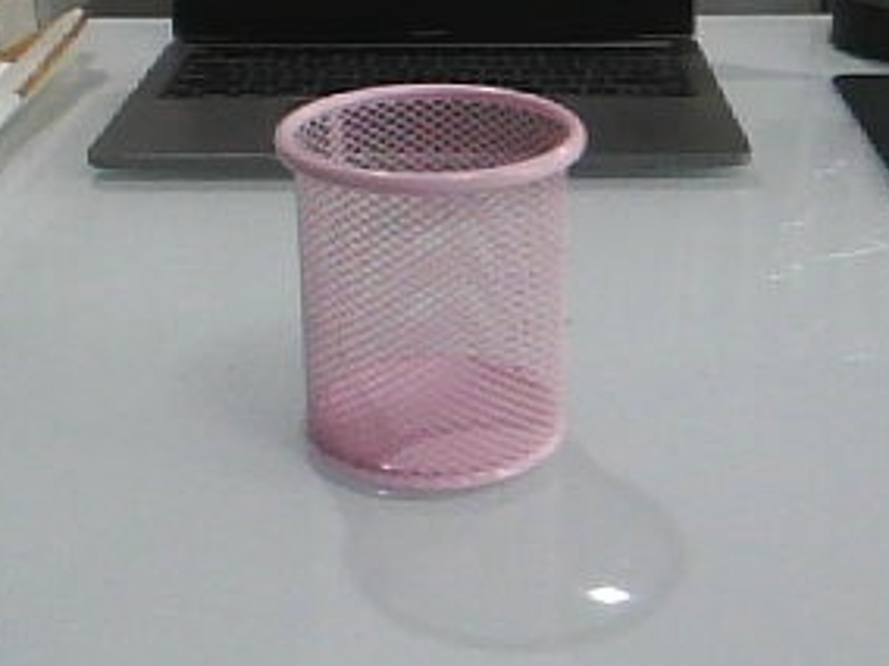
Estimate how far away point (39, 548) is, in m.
0.429
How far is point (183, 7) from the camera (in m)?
0.881
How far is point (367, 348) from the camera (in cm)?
43.3
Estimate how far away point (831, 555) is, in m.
0.422
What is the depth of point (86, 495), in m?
0.454
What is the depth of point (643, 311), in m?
0.575
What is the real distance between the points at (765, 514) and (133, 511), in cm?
18.3
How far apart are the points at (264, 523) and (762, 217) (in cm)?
30.0
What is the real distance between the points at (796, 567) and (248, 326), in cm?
23.4
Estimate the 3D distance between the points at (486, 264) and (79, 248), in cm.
26.6
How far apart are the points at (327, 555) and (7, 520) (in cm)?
9.5
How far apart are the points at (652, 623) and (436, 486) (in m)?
0.082
